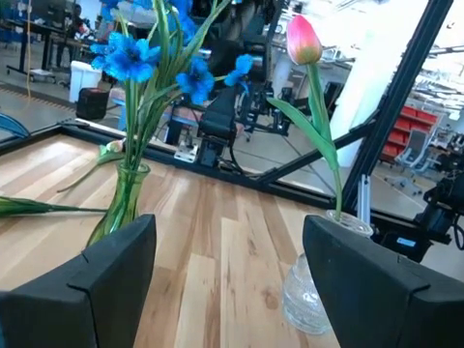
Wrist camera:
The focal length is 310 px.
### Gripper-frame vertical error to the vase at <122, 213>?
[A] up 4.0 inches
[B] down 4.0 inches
[B] down 4.0 inches

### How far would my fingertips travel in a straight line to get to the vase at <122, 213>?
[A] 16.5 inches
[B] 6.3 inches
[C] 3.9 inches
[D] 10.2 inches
[D] 10.2 inches

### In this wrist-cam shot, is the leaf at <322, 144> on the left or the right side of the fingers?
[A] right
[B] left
[A] right

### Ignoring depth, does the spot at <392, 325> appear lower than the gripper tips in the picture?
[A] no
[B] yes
[B] yes

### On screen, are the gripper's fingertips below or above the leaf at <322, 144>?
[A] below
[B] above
[A] below

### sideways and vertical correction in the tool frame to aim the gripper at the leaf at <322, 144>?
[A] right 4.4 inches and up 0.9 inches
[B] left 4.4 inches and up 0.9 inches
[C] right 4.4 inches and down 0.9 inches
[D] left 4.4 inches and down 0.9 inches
[C] right 4.4 inches and down 0.9 inches

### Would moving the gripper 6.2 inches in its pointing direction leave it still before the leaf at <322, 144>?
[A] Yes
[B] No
[A] Yes

